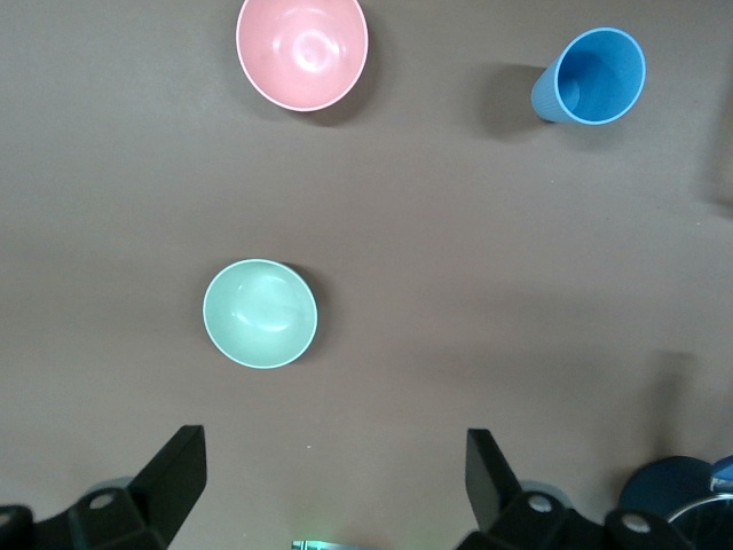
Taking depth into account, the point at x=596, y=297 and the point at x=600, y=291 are 9 mm apart.
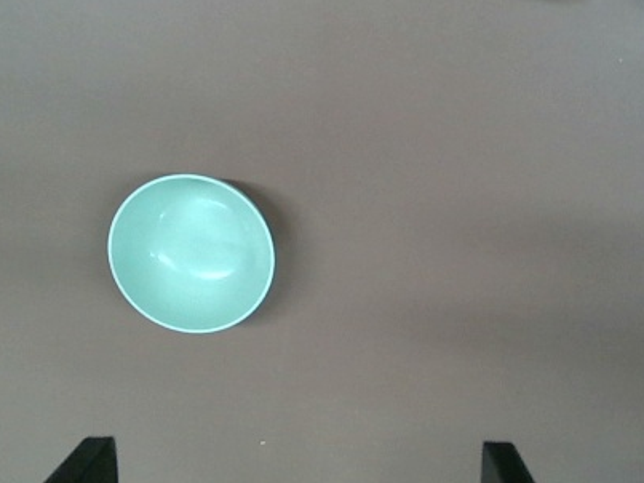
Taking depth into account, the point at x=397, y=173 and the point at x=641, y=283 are 242 mm apart.
